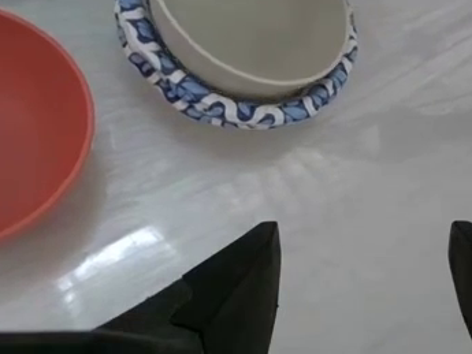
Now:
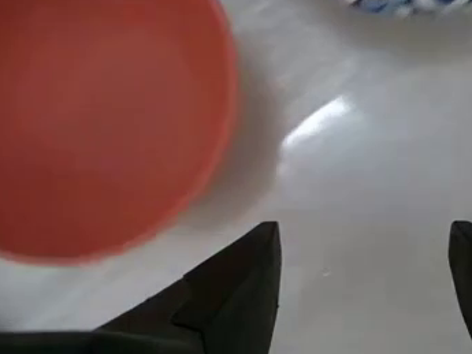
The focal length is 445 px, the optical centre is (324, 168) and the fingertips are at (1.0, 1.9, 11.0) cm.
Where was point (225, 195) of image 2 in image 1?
[39, 242]
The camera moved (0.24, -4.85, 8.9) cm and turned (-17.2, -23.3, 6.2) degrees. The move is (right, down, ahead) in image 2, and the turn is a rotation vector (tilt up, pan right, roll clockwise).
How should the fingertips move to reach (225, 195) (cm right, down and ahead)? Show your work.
In image 1: (39, 242)
Lens distortion: small
Corrected for the turn = (39, 242) rotated by (17.2, 23.3, -6.2) degrees = (254, 122)
Shift in y = 122 - 195 = -73 px
Pixels from centre = 122 - 168 = -46 px
Depth = (focal length * move down - pixels from centre * move ahead) / shift = (445 * (-4.85) - (-46) * 8.9) / (-73) = (-2158.25 - (-409.4)) / (-73) = -1748.85 / (-73) = 24.0 cm
Right of the camera = (x - centre x) * depth / focal length = (225 - 324) * 24.0 / 445 = -5.3 cm
Down from the camera = (y - centre y) * depth / focal length = (195 - 168) * 24.0 / 445 = 1.5 cm
From the fingertips = (right, down, depth) - fingertips = (-5.3, 1.5, 24.0) - (1.0, 1.9, 11.0) = (-6.3, -0.4, 13.0) cm
Between the fingers? no
